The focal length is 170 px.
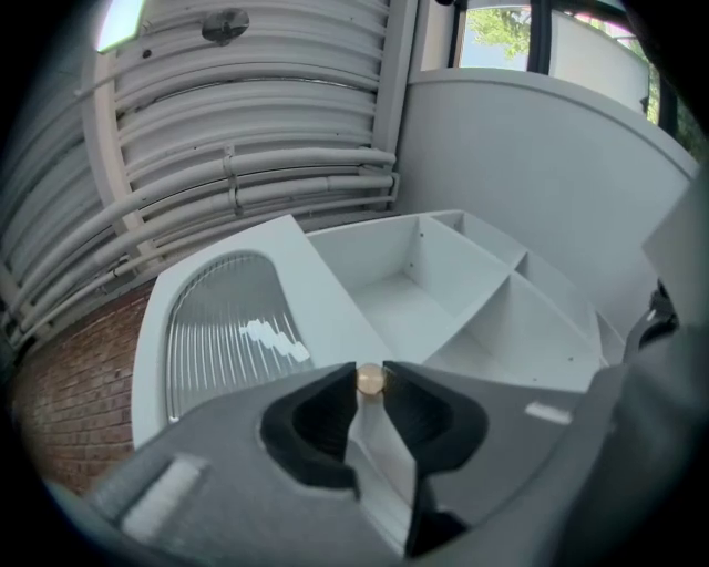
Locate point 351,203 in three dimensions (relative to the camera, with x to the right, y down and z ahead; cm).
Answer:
(-5.7, -51.5, 105.7)

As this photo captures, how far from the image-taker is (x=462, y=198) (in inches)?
34.11

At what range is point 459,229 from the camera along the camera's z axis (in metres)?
0.67

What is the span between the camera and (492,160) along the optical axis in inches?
24.84

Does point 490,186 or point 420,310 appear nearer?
point 420,310

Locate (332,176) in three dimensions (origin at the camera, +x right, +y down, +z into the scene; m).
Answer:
(-0.158, -0.601, 0.873)

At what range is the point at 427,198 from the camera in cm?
108.3

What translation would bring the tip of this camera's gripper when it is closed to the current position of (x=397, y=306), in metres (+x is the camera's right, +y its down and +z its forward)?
(0.113, 0.032, 0.428)

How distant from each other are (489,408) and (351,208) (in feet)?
4.24

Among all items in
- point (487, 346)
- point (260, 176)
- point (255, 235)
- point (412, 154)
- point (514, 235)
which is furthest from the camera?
point (412, 154)

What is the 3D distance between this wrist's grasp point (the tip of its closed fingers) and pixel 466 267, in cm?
44.8

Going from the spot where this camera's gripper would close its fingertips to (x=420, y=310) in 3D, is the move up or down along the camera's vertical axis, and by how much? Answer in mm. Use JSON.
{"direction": "down", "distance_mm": 47}

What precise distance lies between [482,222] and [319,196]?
0.89m

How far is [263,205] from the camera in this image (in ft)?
2.63

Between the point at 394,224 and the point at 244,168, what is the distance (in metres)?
0.74

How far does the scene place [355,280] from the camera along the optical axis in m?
0.54

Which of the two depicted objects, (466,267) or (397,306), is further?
(397,306)

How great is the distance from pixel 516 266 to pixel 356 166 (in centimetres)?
135.8

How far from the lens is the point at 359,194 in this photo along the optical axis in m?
1.09

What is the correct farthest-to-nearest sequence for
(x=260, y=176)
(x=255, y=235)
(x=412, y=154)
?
(x=412, y=154)
(x=260, y=176)
(x=255, y=235)

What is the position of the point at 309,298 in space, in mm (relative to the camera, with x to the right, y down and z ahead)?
(-59, 21, 190)

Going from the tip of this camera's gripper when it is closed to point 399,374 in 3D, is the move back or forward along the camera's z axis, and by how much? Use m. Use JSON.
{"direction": "back", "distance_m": 0.020}

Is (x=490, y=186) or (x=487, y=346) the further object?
(x=490, y=186)

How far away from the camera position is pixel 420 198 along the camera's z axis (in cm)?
113.1

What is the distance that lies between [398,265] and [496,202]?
0.69 m

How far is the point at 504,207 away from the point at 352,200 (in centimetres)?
90.0

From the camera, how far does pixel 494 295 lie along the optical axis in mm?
372
